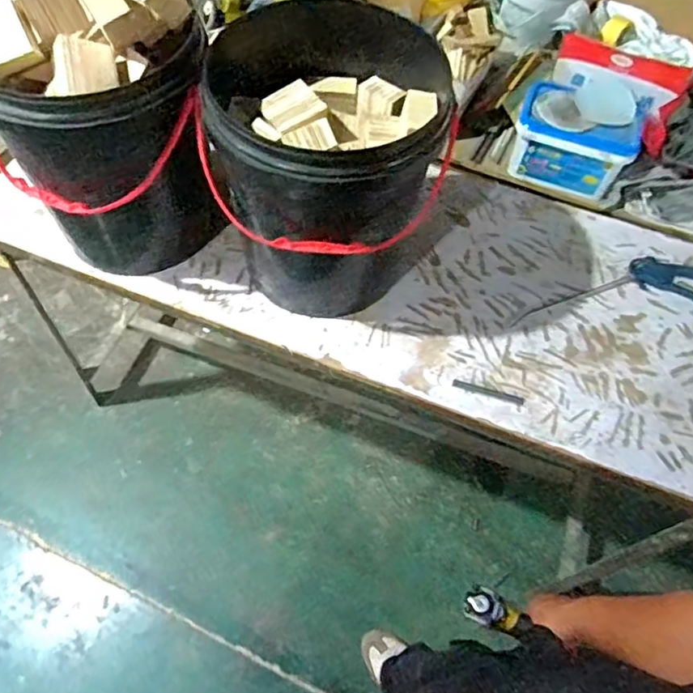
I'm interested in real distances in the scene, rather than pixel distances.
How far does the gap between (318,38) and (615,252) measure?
0.694 meters

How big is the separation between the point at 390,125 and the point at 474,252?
1.203ft

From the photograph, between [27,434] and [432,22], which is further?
[27,434]

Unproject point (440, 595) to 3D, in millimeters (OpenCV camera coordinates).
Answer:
(254, 678, 1614)

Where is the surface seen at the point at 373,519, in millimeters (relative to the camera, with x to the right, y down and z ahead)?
(78, 504, 1716)

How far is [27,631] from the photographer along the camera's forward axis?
4.952 ft

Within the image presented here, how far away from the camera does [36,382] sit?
1.900 meters

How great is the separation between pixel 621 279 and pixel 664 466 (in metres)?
0.361

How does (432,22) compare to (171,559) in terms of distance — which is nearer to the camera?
(432,22)

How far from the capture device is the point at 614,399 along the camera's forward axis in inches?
38.07

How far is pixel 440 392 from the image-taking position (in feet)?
3.176

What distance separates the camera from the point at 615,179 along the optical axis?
45.22 inches

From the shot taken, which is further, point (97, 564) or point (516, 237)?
point (97, 564)

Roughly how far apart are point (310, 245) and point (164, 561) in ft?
3.892

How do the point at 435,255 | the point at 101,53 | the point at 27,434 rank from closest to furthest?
the point at 101,53 → the point at 435,255 → the point at 27,434

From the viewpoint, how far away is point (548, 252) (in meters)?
1.163

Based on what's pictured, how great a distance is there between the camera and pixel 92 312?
1984 mm

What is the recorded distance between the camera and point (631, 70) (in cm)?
116.9

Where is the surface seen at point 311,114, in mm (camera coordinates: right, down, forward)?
(-51, -334, 828)

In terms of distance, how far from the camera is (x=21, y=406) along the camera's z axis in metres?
1.853

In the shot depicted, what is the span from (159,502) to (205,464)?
172 millimetres

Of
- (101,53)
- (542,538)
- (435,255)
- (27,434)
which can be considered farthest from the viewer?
(27,434)

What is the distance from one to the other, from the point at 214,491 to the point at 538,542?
932 mm
